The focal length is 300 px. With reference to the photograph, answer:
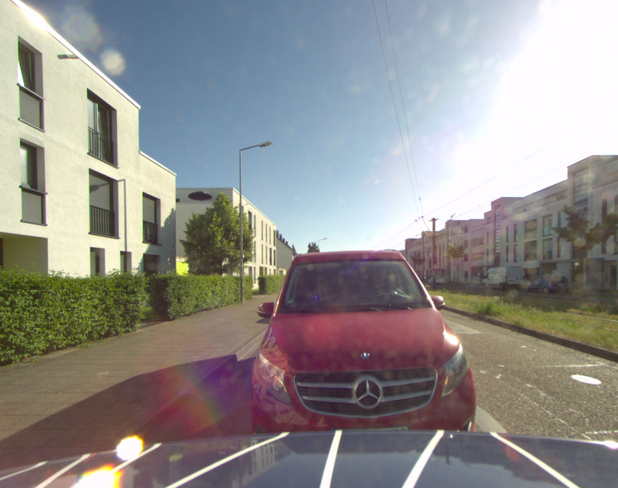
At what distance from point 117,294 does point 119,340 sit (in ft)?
3.66

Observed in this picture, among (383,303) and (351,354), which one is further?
(383,303)

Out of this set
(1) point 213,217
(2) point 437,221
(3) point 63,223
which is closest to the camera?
(3) point 63,223

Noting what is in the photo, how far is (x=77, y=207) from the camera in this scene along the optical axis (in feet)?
37.6

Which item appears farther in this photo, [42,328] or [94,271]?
[94,271]

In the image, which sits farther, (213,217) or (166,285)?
(213,217)

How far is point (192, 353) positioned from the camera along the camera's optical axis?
642cm

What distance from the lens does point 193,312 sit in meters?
11.8

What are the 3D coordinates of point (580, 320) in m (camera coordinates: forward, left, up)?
(9.23, -9.40, -2.61)

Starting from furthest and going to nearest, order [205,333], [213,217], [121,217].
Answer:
[213,217]
[121,217]
[205,333]

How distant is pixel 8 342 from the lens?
5177 mm

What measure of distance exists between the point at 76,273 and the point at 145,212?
5.10 metres

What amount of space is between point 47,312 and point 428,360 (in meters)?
6.63

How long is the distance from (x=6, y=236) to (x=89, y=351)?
4869mm

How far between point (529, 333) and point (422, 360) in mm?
6373

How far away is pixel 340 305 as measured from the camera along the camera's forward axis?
5.58 metres

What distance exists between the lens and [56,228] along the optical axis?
34.6 ft

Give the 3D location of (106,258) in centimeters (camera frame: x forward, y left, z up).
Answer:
(1253, 766, -67)

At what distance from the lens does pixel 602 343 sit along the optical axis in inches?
198

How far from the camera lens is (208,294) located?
1272cm

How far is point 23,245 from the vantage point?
33.5 ft

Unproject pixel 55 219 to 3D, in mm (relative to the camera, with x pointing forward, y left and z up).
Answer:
(10565, 7873, 680)

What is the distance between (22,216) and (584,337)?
14760 mm
